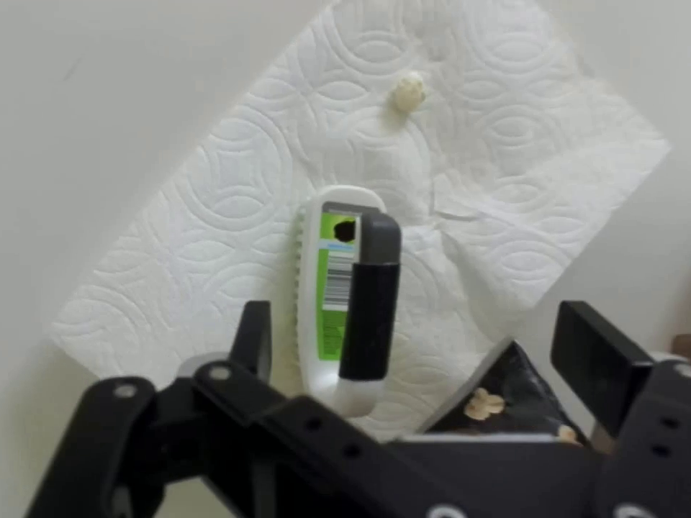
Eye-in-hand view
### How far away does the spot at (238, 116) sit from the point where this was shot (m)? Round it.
The depth is 0.25 m.

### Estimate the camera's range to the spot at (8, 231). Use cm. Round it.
Estimated at 23 cm.

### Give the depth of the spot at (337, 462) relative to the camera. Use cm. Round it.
Roughly 8 cm from the viewpoint.

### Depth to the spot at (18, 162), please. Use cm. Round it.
Looks like 23 cm.

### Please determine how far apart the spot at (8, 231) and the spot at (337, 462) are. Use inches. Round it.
Around 8 in, point to point.

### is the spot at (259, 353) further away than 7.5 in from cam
Nope

